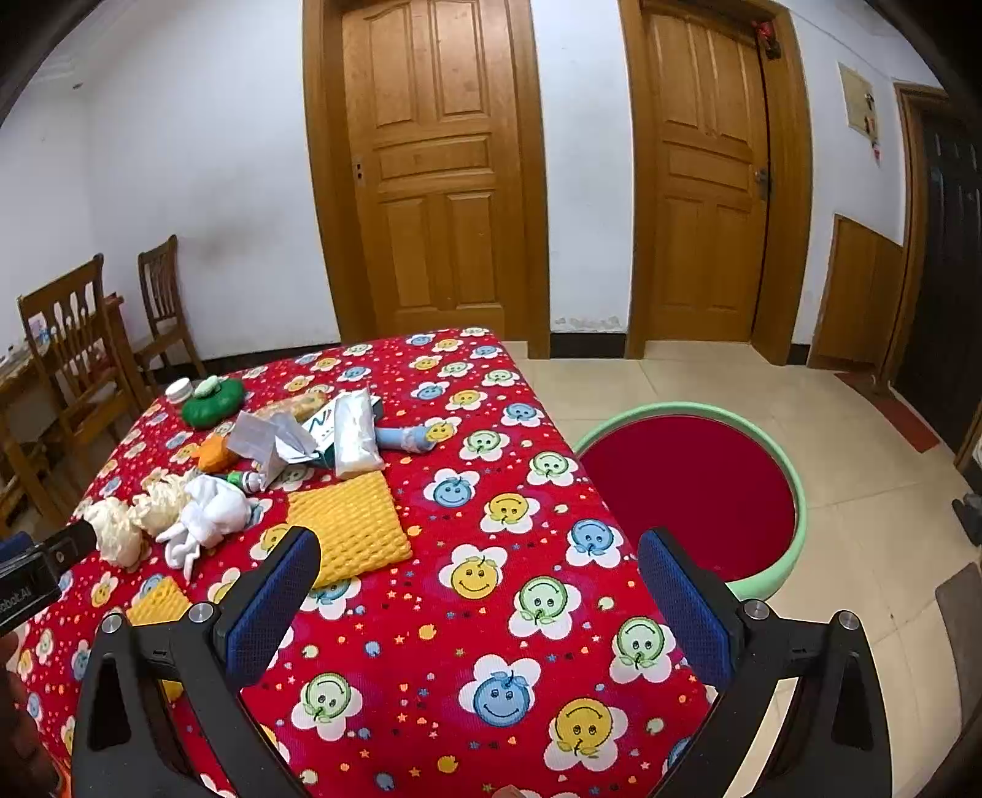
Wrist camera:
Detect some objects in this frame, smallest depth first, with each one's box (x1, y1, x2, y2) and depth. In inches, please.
- yellow knitted cloth: [264, 471, 412, 588], 8.4 in
- white cloth: [156, 475, 250, 582], 8.5 in
- crumpled white paper: [226, 411, 316, 490], 10.1 in
- white plastic packet: [334, 389, 384, 479], 10.5 in
- orange object: [197, 433, 240, 474], 11.1 in
- green round cushion: [181, 378, 245, 429], 14.2 in
- round red stool: [576, 402, 806, 600], 14.9 in
- wooden door: [342, 0, 527, 339], 72.0 in

